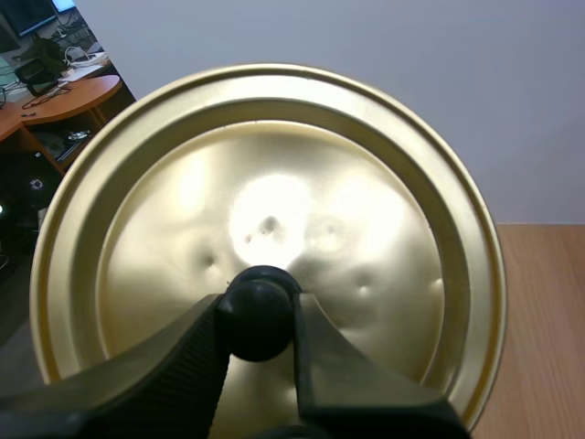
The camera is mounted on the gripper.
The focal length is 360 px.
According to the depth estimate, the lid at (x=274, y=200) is 15.6 cm from the camera.
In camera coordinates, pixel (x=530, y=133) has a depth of 44.8 cm.
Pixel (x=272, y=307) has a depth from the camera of 11.3 cm.
